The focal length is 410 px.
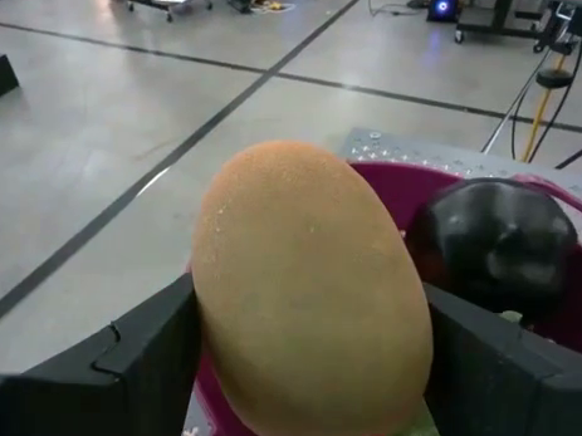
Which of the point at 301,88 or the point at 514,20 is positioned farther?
the point at 514,20

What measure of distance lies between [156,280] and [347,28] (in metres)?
2.929

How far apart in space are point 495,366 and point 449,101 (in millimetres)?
2745

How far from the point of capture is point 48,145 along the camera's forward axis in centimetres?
211.4

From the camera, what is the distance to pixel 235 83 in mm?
2687

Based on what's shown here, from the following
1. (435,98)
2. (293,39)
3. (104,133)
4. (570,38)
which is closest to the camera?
(570,38)

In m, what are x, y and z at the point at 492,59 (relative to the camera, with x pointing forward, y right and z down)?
(3.019, 1.443, -1.142)

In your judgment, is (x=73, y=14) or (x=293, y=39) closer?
(x=293, y=39)

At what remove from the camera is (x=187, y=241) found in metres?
1.598

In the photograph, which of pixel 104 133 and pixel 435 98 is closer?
pixel 104 133

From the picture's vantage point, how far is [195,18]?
3650 mm

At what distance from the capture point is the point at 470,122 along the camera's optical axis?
234.5cm

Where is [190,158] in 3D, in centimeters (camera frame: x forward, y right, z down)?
(204.0, -51.3, -30.0)

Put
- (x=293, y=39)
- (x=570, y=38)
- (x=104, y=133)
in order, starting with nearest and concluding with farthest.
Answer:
(x=570, y=38) < (x=104, y=133) < (x=293, y=39)

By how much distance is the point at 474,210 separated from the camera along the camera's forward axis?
0.146 metres

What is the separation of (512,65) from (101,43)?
3101 millimetres

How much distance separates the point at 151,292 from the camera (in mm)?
1411

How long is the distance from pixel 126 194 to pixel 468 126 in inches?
72.85

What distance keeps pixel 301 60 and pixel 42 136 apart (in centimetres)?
179.5

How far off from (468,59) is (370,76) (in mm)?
799

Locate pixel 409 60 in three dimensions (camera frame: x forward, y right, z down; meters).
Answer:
(3.004, 0.849, -1.138)

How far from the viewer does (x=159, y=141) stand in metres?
2.154

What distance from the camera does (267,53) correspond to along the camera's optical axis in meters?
3.080
